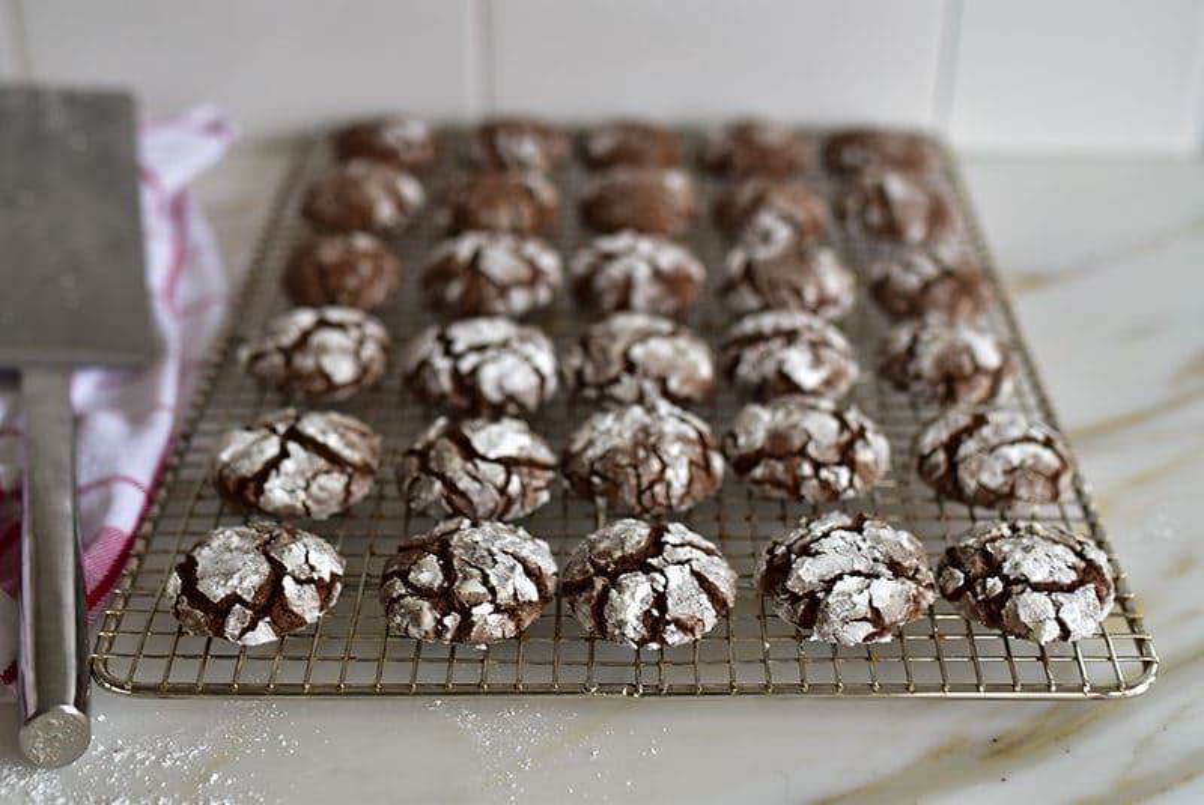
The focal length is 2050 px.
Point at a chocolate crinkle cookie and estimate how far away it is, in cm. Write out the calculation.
Position in the image: (1028, 581)
Edge pixels: (939, 565), (1114, 596)
Size in pixels = sqrt((1114 - 939)^2 + (596 - 565)^2) = 178 px
True size: about 5.3 cm
Distance from the camera = focal length * true size / size in pixels = 2050 * 5.3 / 178 = 61.0 cm
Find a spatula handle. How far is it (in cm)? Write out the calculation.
Position in the image: (53, 580)
Edge pixels: (47, 369), (56, 763)
Size in pixels = sqrt((56 - 47)^2 + (763 - 369)^2) = 394 px
True size: about 11.3 cm
Distance from the camera = focal length * true size / size in pixels = 2050 * 11.3 / 394 = 58.8 cm
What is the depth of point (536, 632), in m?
0.614
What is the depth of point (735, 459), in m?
0.670
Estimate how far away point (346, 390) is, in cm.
71.1
